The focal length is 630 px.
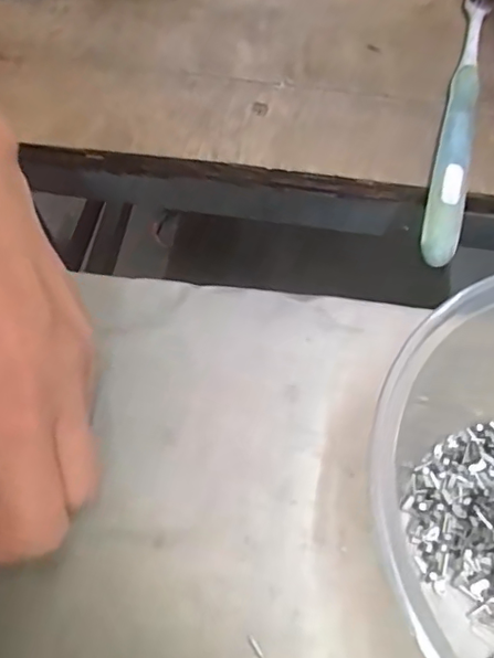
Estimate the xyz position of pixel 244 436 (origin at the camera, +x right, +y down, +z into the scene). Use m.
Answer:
(-0.001, 0.040, 0.238)

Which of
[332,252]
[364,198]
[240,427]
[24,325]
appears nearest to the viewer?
[24,325]

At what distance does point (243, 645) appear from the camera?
20.3 centimetres

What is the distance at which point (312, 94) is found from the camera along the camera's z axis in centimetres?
28.1

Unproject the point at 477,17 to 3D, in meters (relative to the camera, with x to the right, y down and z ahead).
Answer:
(0.114, -0.154, 0.304)

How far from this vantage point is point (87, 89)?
0.286 m

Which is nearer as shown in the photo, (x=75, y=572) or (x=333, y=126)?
(x=75, y=572)

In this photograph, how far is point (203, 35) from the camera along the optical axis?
304 mm

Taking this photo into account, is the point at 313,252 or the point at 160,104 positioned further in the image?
the point at 313,252

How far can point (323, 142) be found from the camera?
0.271 m

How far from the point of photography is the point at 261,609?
0.683 feet

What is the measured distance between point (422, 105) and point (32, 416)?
0.212 metres

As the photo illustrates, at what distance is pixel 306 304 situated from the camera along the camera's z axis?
0.273 metres

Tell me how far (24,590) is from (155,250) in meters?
0.202

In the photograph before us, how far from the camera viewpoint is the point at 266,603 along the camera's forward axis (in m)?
0.209

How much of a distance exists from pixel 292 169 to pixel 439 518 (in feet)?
0.487

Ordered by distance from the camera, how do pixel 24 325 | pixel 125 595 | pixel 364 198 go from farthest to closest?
pixel 364 198 > pixel 125 595 > pixel 24 325

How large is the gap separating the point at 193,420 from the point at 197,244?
14.1 centimetres

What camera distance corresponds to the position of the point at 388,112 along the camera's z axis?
283 millimetres

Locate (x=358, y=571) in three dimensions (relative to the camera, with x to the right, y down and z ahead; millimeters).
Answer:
(38, 83, 222)

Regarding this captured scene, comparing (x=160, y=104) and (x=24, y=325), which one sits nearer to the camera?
(x=24, y=325)

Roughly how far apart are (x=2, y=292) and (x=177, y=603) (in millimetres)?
113

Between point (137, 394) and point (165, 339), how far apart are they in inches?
1.07
